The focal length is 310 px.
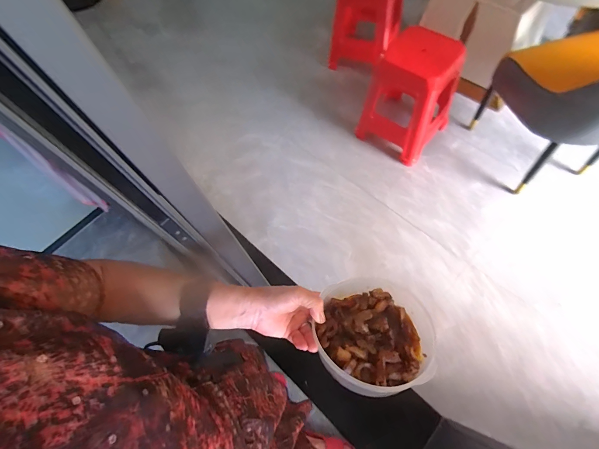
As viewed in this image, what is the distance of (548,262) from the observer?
4.842ft

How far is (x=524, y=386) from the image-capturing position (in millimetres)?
1218

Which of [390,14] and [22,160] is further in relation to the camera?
[390,14]

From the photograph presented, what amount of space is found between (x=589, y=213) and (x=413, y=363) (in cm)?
177.3

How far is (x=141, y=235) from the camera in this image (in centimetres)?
169.7

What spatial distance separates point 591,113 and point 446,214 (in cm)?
62.4

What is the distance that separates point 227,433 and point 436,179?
159.0cm

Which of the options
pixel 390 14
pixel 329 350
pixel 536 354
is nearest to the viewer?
pixel 329 350

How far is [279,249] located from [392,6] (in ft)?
4.869

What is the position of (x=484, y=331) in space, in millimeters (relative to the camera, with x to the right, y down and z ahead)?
(748, 433, 1249)

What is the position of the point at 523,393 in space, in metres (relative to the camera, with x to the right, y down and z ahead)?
(0.881, 0.667, 1.219)

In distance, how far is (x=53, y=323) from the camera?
9.40 inches

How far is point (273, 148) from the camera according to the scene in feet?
5.925

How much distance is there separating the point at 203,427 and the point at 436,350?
1.238 metres

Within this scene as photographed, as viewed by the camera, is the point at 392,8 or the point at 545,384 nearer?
the point at 545,384

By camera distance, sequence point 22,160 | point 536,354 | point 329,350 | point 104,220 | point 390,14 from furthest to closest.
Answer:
point 390,14 > point 104,220 > point 536,354 > point 22,160 > point 329,350

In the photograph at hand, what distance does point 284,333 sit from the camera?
452 mm

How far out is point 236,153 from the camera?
6.246 feet

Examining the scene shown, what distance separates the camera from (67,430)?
20.7cm

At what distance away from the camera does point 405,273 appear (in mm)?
1440

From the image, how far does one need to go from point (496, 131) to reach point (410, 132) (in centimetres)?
57.8

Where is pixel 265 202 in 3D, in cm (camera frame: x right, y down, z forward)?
(-18.2, -11.8, 165.2)

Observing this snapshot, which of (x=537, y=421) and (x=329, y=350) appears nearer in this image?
(x=329, y=350)
